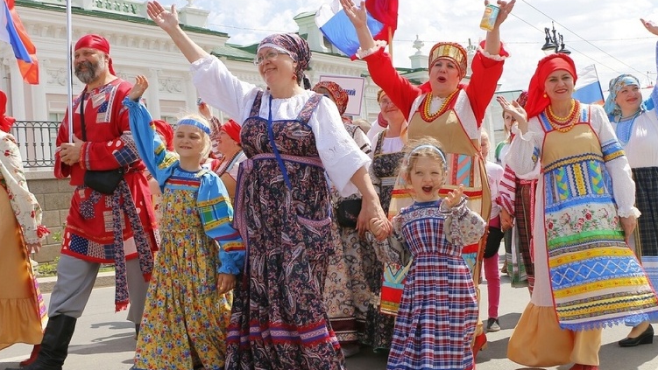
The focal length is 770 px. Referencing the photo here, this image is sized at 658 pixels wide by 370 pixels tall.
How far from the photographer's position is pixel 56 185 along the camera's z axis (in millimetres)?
14256

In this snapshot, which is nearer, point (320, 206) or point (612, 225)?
point (320, 206)

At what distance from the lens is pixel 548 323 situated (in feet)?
15.9

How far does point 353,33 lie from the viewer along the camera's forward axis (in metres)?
8.44

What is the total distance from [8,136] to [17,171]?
0.28m

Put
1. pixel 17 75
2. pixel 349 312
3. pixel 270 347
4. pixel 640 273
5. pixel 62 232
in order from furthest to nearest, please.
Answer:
pixel 17 75 → pixel 62 232 → pixel 349 312 → pixel 640 273 → pixel 270 347

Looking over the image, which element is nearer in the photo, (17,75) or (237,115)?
(237,115)

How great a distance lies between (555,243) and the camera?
4.83 m

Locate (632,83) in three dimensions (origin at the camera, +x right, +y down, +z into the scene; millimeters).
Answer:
(2440, -818, 6271)

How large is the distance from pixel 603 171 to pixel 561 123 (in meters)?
0.40

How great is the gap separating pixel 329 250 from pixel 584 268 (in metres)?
1.67

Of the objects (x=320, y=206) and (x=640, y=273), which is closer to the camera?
(x=320, y=206)

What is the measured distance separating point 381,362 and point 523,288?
16.3 ft

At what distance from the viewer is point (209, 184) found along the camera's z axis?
426cm

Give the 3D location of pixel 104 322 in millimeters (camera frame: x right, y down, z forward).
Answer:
(-2318, 1422, 7871)

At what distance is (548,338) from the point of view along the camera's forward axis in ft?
15.8

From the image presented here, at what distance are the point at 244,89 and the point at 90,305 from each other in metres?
6.07

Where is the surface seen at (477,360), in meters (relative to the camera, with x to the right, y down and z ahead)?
(1.04, 1.24, 5.42)

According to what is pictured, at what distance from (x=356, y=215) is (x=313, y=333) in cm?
198

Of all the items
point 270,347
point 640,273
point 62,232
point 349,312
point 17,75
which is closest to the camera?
point 270,347

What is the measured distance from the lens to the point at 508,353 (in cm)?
495

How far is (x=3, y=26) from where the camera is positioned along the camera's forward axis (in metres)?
5.92

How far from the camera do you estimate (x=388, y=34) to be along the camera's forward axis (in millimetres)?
6821
